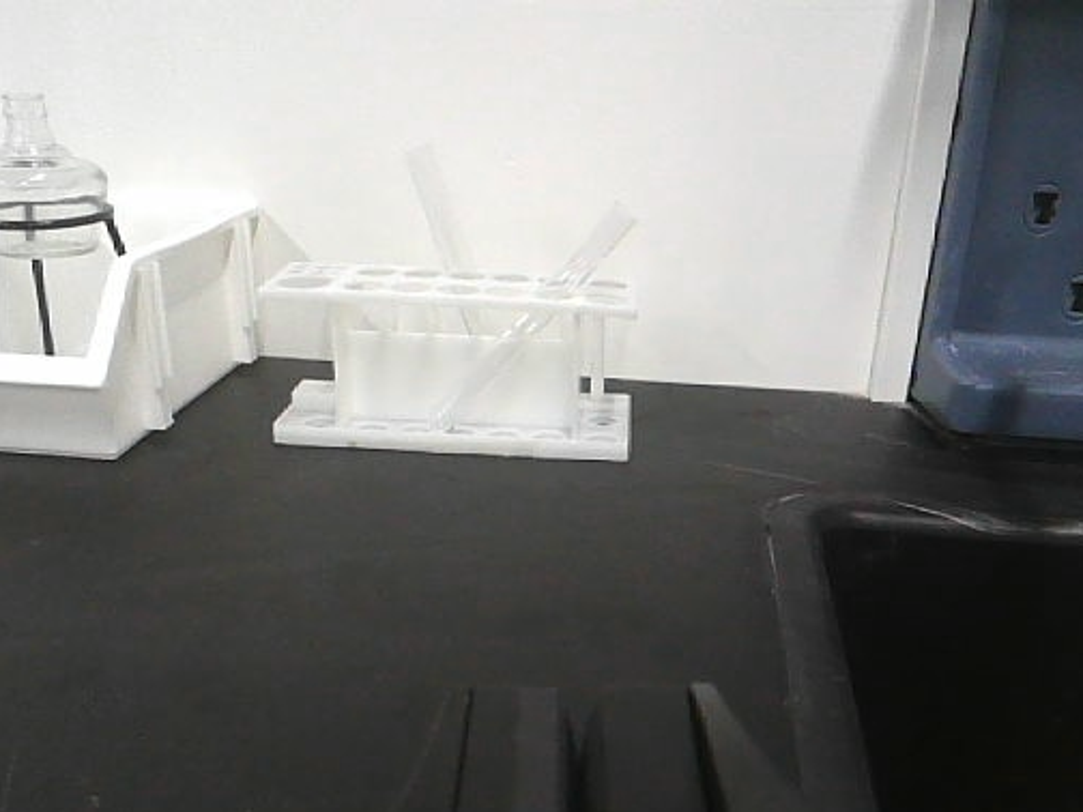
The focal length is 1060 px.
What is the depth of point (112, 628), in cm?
45.9
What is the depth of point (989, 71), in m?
0.647
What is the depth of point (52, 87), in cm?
74.3
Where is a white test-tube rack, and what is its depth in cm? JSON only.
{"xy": [400, 349], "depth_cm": 64.4}
